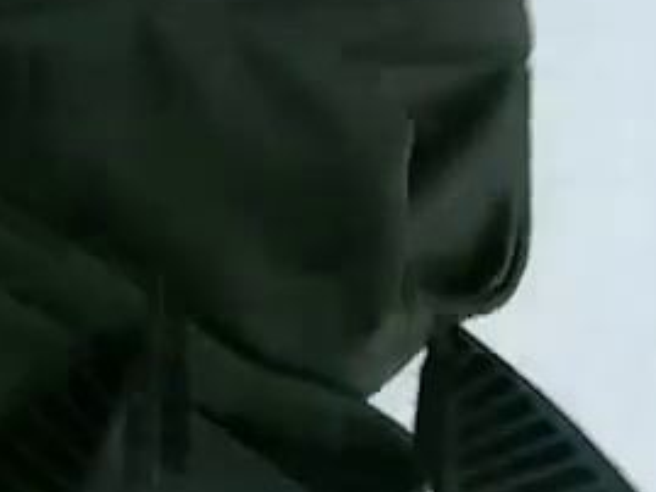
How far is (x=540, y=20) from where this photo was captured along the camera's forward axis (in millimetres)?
159

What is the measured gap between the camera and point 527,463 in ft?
0.346

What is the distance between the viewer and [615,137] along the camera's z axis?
16.3 cm

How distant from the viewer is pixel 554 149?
0.163 metres

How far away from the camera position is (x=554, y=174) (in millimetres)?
164

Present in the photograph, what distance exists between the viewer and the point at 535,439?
10.9cm

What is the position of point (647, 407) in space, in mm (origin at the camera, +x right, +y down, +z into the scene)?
(49, 25, 174)

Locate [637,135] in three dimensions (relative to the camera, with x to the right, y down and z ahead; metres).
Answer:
(0.045, -0.016, 0.163)

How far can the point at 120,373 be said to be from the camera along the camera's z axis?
120 mm

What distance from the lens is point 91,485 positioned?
0.104 m

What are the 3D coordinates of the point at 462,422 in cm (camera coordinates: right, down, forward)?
(1.3, 1.7, 11.1)

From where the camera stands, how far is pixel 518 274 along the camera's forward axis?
6.50 inches

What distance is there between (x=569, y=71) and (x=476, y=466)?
7.5 cm
